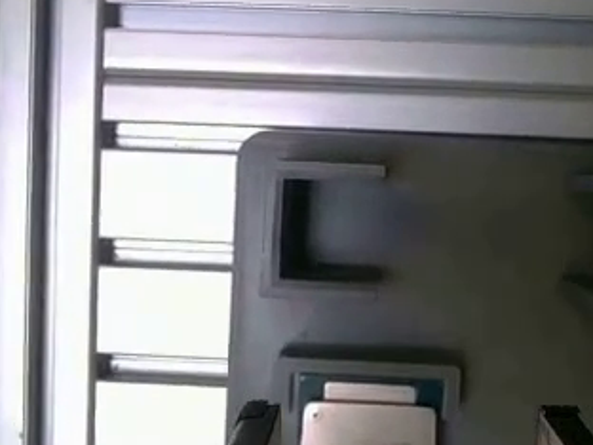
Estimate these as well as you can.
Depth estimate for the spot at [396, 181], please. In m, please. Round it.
roughly 0.24 m
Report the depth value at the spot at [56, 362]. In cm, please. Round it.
roughly 27 cm
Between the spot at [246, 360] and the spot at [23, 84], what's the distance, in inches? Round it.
roughly 5 in
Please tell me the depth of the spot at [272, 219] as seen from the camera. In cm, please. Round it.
roughly 21 cm
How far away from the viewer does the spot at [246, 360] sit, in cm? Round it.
roughly 25 cm
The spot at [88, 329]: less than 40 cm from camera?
yes
